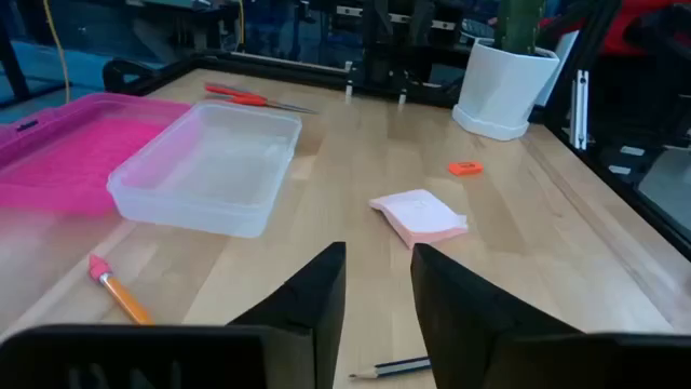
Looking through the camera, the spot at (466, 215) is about 0.403 meters away.
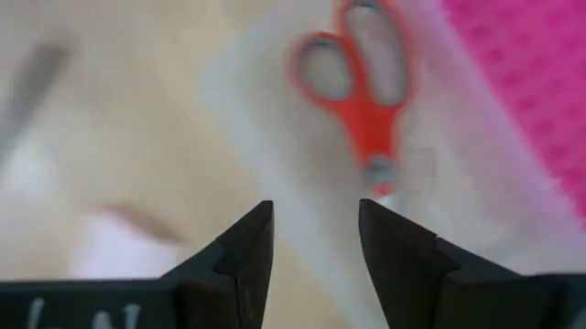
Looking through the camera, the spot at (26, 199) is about 0.270 meters away.
